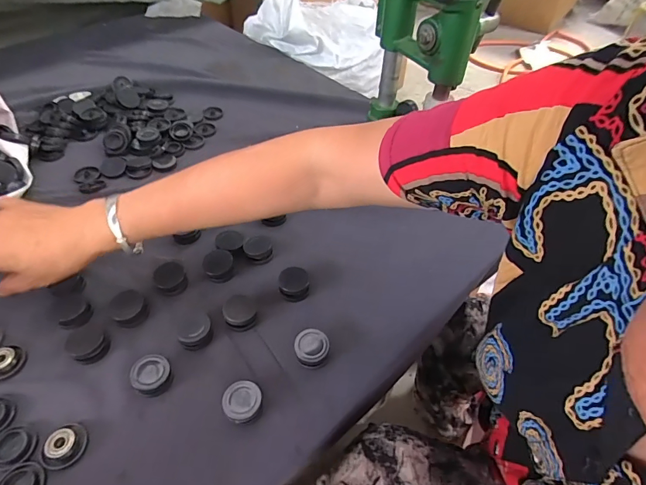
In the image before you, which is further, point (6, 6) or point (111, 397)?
point (6, 6)

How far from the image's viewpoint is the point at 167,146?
592mm

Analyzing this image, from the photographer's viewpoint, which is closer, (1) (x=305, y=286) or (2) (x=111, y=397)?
(2) (x=111, y=397)

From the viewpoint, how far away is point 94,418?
340 millimetres

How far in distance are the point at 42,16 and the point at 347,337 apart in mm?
947

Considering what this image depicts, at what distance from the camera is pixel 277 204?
374mm

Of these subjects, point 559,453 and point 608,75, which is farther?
point 559,453

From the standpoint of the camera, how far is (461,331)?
51.2 centimetres

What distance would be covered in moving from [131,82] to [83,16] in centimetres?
35.4

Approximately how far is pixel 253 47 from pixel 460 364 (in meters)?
0.753

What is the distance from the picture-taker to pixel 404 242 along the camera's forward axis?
46.9cm

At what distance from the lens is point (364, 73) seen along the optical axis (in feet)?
2.973

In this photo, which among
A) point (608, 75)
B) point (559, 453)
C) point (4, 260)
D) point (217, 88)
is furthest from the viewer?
point (217, 88)

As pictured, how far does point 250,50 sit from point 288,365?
0.714 m

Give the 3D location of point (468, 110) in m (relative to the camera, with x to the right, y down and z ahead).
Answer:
(0.096, -0.087, 0.261)

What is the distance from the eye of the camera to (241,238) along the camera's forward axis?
0.465 m

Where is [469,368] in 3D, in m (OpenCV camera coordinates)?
(0.194, 0.167, 0.528)

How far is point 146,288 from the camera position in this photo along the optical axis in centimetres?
42.9

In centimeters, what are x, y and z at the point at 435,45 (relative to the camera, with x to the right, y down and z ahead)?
(13.7, -24.0, 48.6)

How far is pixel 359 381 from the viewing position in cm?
38.0

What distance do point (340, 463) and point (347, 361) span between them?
0.324 feet

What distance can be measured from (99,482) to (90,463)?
0.72 inches

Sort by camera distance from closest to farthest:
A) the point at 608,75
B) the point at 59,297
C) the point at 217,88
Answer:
the point at 608,75, the point at 59,297, the point at 217,88
